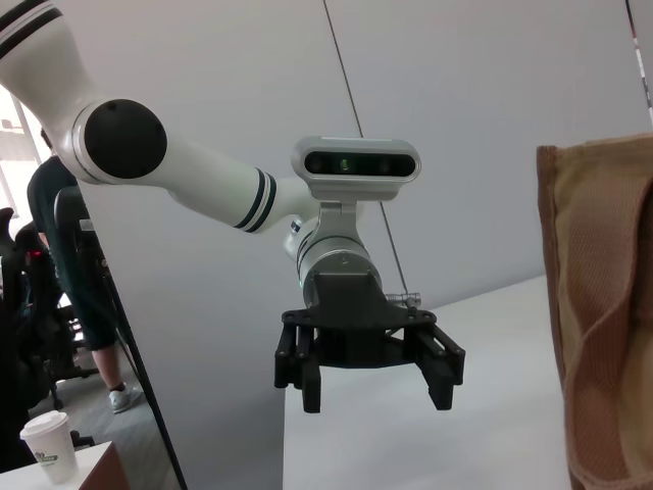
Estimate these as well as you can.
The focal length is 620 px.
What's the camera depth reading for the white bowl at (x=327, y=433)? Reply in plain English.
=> I can't see the white bowl here.
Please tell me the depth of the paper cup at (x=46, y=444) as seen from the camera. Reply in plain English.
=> Roughly 47.8 inches from the viewpoint.
